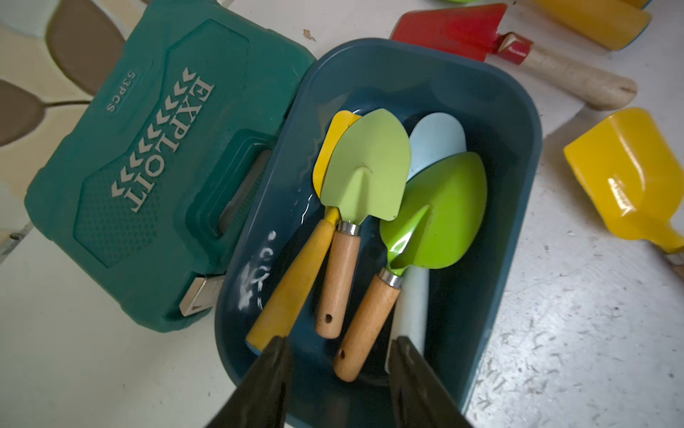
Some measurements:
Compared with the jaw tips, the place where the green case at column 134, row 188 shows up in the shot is higher.
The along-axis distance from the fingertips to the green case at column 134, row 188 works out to 12.4 cm.
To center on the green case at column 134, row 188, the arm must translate left.
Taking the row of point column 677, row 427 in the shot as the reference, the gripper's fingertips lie above it.
